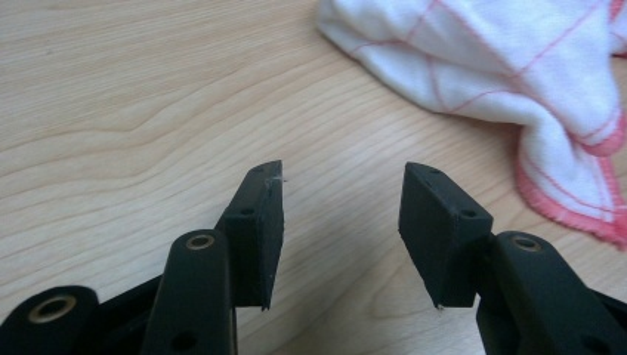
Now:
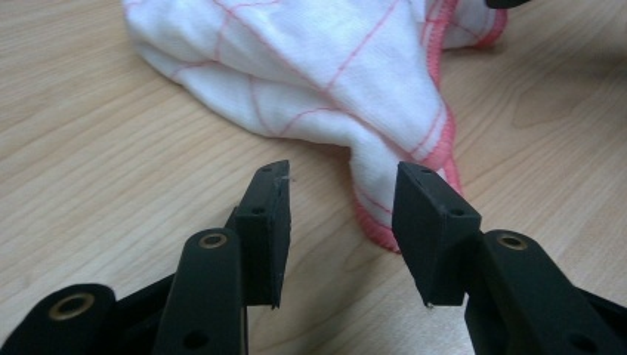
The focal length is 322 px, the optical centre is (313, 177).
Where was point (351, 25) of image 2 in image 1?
[553, 20]
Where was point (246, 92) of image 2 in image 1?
[424, 70]
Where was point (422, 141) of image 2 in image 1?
[599, 127]
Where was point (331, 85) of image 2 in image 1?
[526, 69]
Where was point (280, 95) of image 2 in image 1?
[462, 75]
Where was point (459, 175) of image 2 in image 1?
[613, 166]
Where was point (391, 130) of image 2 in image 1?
[572, 115]
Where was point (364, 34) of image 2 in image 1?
[564, 28]
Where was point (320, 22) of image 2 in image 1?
[524, 15]
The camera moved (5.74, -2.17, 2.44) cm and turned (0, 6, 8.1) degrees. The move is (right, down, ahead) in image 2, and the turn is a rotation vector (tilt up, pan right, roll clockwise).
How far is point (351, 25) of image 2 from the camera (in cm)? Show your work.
Same point in image 1: (553, 20)
Lens distortion: small
Corrected for the turn = (553, 20) rotated by (0, -6, -8.1) degrees = (482, 2)
Disparity in x = 482 − 351 = 131 px
Pixels from centre = 482 − 313 = 169 px
Depth = (focal length × move right − pixels from centre × move ahead) ÷ disparity = (322 × 5.74 − 169 × 2.44) ÷ 131 = (1848.28 − 412.36) ÷ 131 = 1435.92 ÷ 131 = 11.0 cm
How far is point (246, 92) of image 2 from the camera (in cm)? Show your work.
Same point in image 1: (424, 70)
Lens distortion: small
Corrected for the turn = (424, 70) rotated by (0, -6, -8.1) degrees = (372, 61)
Disparity in x = 372 − 246 = 126 px
Pixels from centre = 372 − 313 = 59 px
Depth = (focal length × move right − pixels from centre × move ahead) ÷ disparity = (322 × 5.74 − 59 × 2.44) ÷ 126 = (1848.28 − 143.96) ÷ 126 = 1704.32 ÷ 126 = 13.5 cm
